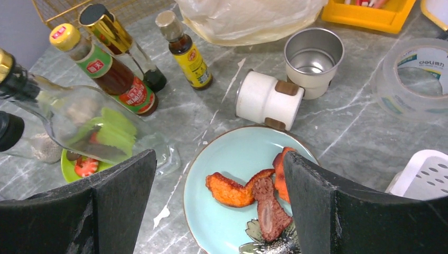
How far sideways must you move the gripper to be aligned with the tape roll located at 417,79?
(a) left 29 centimetres
(b) right 29 centimetres
b
Tell me how much farther the gripper must advance to line up with the blue plate located at 232,153.
(a) 18 centimetres
(b) 11 centimetres
(c) 28 centimetres
b
How much more must the gripper move forward for its fingers to be level with the tape roll located at 417,79?
(a) 12 centimetres
(b) 8 centimetres
(c) 20 centimetres
(d) 5 centimetres
c
Would a move to the left bring the gripper in line with the blue plate located at 232,153?
(a) No
(b) Yes
a
